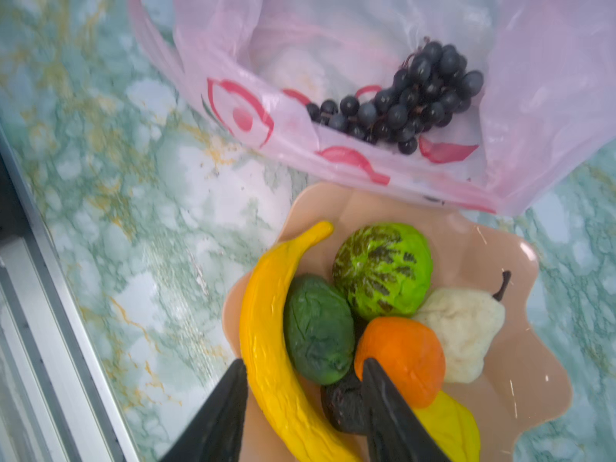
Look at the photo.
<question>The grapes at <406, 104> is how far from the camera?</question>
<answer>24.7 centimeters</answer>
<question>Is the plate at <506, 399> less than 10 centimeters out from the lens? Write 1 for yes and 0 for no.</question>
<answer>0</answer>
<question>So how far is the grapes at <406, 104> from the banana at <270, 321>?</question>
<answer>21.8 centimeters</answer>
<question>Find the distance between the point at <581, 182> and the orange at <400, 359>.</question>
<answer>33.2 centimeters</answer>
<question>What's the range from the camera to the lemon at <449, 424>?</question>
<answer>17.9 centimeters</answer>
<question>How far is the lemon at <449, 424> from the point at <357, 207>?</question>
<answer>15.5 centimeters</answer>
